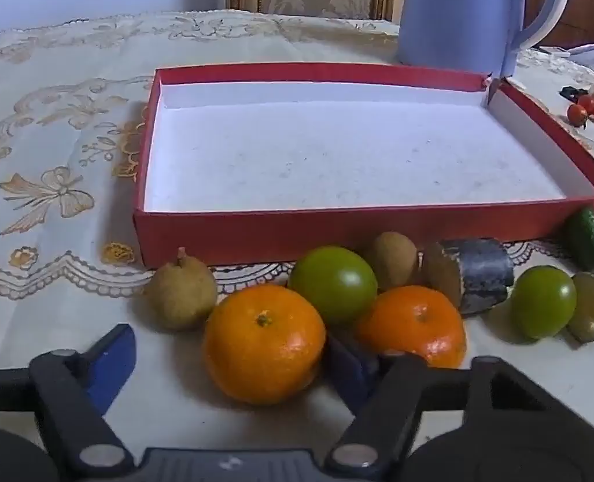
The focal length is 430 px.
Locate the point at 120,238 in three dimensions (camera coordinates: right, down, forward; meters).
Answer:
(-0.091, -0.001, 0.209)

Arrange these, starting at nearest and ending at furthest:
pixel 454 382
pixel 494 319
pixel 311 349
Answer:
pixel 454 382 → pixel 311 349 → pixel 494 319

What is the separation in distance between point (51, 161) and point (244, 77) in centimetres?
16.5

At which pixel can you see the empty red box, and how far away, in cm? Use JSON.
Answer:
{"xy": [358, 232], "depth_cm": 20.2}

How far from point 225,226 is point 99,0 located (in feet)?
2.912

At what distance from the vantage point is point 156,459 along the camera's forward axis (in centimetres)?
5.9

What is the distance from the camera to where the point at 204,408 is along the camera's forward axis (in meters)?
0.148

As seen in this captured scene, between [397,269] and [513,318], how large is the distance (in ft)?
0.230

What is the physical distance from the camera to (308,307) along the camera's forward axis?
14.2cm

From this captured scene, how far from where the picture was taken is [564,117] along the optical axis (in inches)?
17.30

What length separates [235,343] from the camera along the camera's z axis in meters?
0.129

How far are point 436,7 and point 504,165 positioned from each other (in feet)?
0.732

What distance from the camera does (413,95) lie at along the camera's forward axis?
1.209ft

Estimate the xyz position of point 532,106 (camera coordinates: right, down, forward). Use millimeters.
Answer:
(220, -117, 338)

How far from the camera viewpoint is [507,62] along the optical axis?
43.3 cm

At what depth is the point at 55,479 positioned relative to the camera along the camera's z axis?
49mm

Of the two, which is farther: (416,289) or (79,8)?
(79,8)
